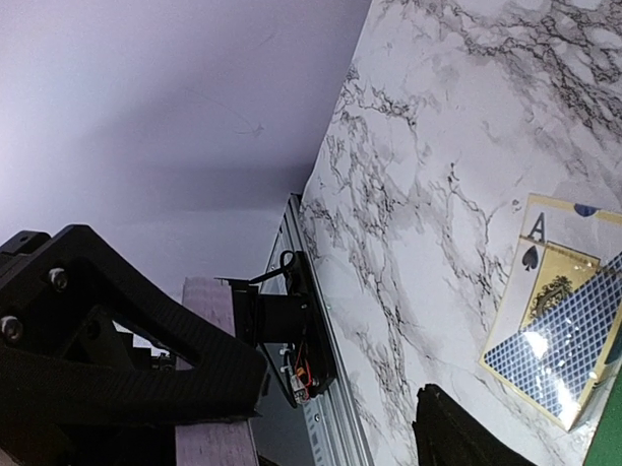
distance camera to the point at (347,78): 16.2 in.
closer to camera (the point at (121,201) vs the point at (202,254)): The point at (121,201).
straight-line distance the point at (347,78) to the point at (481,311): 13.1 in.
